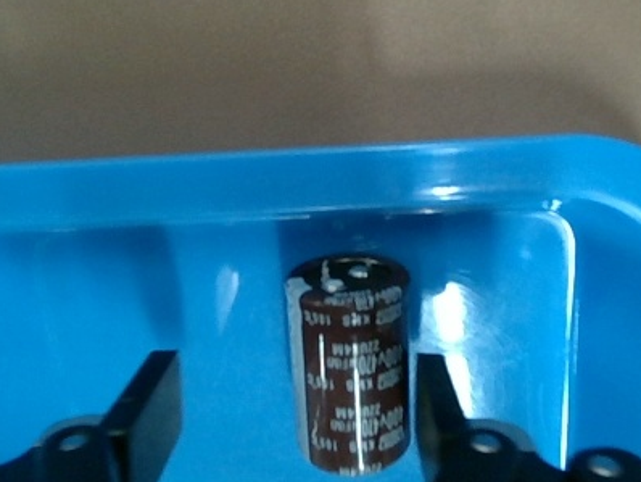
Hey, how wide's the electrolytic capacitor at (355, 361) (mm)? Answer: Probably around 27 millimetres.
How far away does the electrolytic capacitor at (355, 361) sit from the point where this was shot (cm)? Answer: Roughly 14 centimetres.
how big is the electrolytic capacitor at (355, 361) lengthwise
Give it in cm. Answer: Maybe 5 centimetres.
